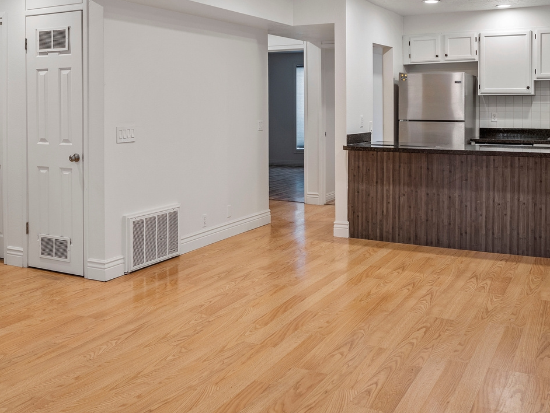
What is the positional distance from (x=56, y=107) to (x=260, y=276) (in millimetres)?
2102

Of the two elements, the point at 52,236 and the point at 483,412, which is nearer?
the point at 483,412

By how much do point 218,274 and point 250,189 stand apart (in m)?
1.90

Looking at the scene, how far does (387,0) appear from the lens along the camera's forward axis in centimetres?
631

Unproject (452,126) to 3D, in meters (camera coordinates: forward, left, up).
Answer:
(6.71, -2.01, 0.91)

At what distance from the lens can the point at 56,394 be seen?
268 cm

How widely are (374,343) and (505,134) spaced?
480cm

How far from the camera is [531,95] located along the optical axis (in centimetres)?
710

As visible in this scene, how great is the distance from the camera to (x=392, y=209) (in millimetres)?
5862

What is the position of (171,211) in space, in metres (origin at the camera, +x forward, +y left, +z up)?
(5.13, 0.91, -0.04)

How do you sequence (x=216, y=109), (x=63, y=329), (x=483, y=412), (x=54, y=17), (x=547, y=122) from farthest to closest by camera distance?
(x=547, y=122), (x=216, y=109), (x=54, y=17), (x=63, y=329), (x=483, y=412)

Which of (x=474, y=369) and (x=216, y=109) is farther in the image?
(x=216, y=109)

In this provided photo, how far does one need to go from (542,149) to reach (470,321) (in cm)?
242

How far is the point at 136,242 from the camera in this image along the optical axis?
15.6 feet

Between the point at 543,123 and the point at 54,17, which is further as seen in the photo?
the point at 543,123

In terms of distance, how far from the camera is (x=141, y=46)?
4732 millimetres

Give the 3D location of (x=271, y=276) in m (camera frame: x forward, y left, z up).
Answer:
(4.66, 0.03, -0.56)

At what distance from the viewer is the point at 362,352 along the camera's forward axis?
320 cm

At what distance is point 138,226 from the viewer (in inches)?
187

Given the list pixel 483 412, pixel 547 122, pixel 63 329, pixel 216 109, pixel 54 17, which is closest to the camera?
pixel 483 412

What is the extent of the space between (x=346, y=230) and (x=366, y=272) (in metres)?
1.33

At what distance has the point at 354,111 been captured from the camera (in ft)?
20.1

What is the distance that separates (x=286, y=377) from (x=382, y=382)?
46 cm
